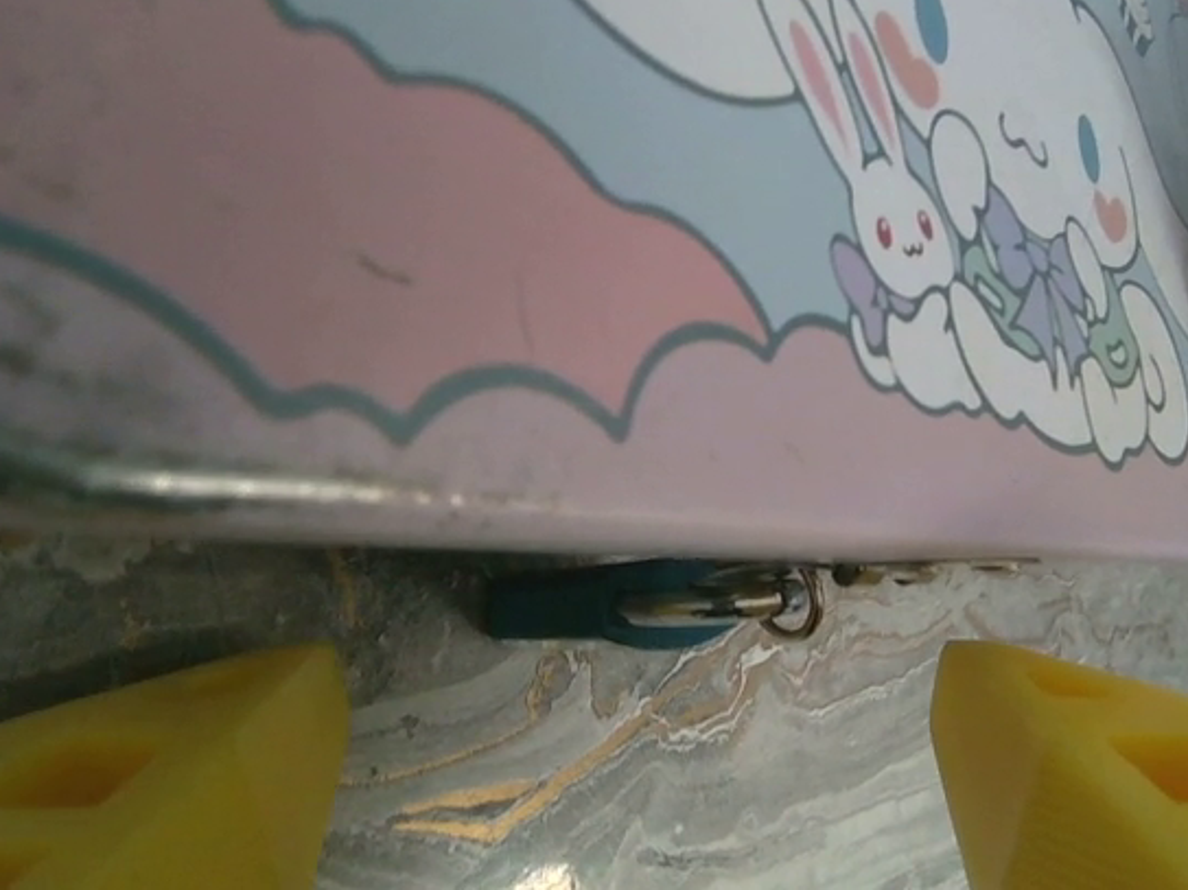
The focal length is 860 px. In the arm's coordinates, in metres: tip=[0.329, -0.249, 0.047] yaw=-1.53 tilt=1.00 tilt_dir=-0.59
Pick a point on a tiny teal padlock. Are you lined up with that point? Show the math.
Tiny teal padlock: pixel (563, 609)
Going straight down, the gripper lands at: (476, 678)
Offset right in the image ≈ 0.001 m
Offset up in the image ≈ 0.009 m
Image right, in the arm's axes = (cos(yaw), sin(yaw)) = (cos(-1.53), sin(-1.53)) = (0.041, -0.999)
Image up, in the arm's axes = (-sin(yaw), cos(yaw)) = (0.999, 0.041)
Move = offset right · image right + offset up · image up = 0.001 · (0.041, -0.999) + 0.009 · (0.999, 0.041) = (0.009, -0.001) m
Goal = tip + move = (0.329, -0.249) + (0.009, -0.001) = (0.338, -0.250) m
Length of the move = √(0.009² + (-0.001)²) = 0.009 m
Lined up (within 0.02 m)? 0.009 < 0.02, so yes
